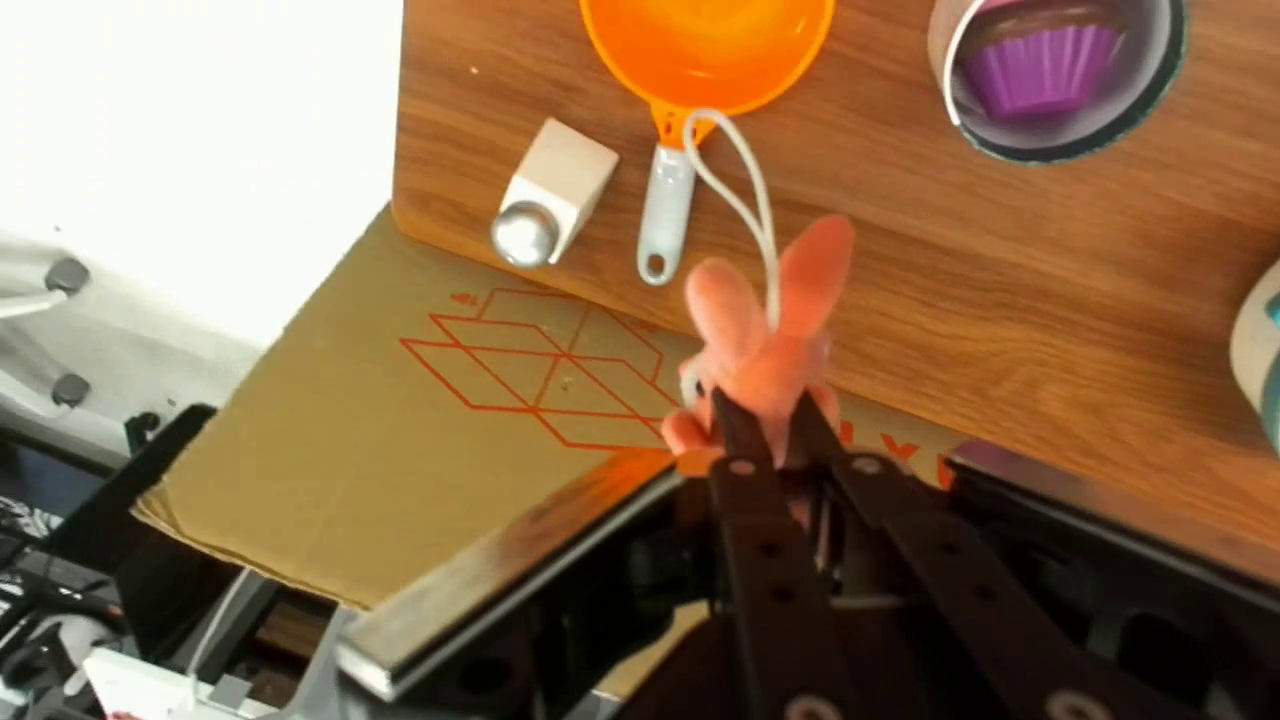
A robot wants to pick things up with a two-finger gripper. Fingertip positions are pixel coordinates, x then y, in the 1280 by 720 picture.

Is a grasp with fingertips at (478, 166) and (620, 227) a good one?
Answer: Yes

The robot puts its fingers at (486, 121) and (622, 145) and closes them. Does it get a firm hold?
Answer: No

